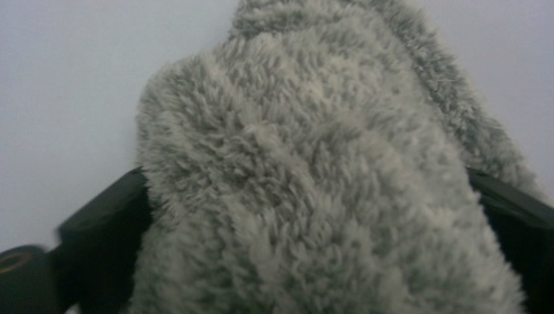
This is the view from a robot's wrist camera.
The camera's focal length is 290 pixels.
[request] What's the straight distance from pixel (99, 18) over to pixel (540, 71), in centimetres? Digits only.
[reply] 21.6
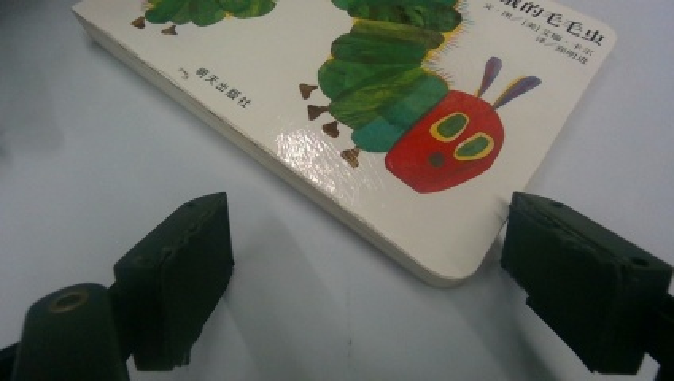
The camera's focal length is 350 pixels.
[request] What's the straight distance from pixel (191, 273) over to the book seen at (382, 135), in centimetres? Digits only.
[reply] 6.1
